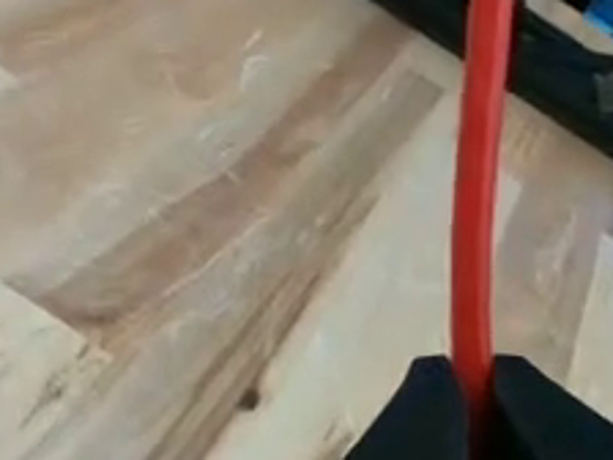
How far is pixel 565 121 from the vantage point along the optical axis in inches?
18.91

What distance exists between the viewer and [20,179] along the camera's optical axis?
286 mm

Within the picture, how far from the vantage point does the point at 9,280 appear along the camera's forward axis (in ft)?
0.840

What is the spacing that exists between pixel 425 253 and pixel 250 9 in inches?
6.15

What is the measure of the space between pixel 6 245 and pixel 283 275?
9.0cm

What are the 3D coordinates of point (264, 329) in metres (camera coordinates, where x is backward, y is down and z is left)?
(-0.283, 0.032, 0.013)

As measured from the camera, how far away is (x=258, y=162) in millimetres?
344

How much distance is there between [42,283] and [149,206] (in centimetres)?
5.2

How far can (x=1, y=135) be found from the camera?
0.297 m

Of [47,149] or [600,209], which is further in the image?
[600,209]

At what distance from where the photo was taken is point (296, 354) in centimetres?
28.1

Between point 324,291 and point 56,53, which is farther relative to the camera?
point 56,53

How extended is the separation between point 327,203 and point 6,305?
0.133 metres

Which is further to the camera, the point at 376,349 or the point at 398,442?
the point at 376,349

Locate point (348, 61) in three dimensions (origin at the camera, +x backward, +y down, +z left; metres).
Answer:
(-0.431, -0.081, -0.021)

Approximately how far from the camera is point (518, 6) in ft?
1.693

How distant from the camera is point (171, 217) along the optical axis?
0.990 feet

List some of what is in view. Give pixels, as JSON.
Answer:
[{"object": "red cord", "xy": [469, 332]}]
